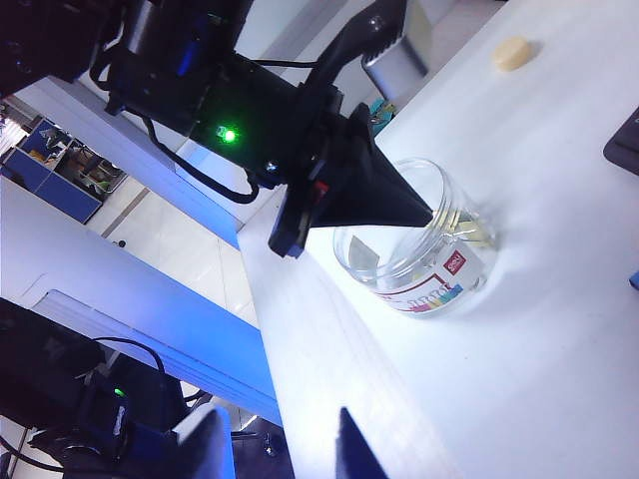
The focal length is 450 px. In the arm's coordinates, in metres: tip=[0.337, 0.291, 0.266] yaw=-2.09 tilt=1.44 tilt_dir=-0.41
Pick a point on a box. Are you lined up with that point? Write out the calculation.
Box: pixel (419, 250)
Going straight down, the gripper lands: below the picture
Gap right in the picture ~ -0.015 m
Gap up in the picture ~ 0.167 m
Picture right, in the arm's axes = (cos(yaw), sin(yaw)) = (cos(-2.09), sin(-2.09)) = (-0.496, -0.868)
Picture up, in the arm's axes = (-sin(yaw), cos(yaw)) = (0.868, -0.496)
Move = gap right * picture right + gap up * picture up = -0.015 * (-0.496, -0.868) + 0.167 * (0.868, -0.496) = (0.152, -0.070) m
New position = tip + move = (0.337, 0.291) + (0.152, -0.070) = (0.489, 0.221) m
Distance to move = sqrt(0.152**2 + (-0.070)**2) = 0.167 m
Lined up (within 0.02 m)? 0.167 >= 0.02, so no
